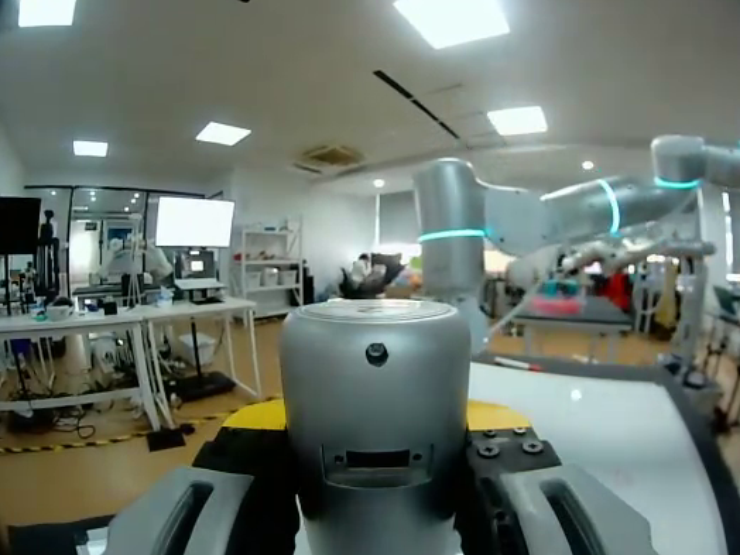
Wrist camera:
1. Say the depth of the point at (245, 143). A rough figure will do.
Approximately 359 cm.
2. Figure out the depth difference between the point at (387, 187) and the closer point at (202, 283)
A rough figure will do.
Approximately 370 cm.
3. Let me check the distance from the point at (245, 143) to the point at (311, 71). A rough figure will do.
Approximately 193 cm.
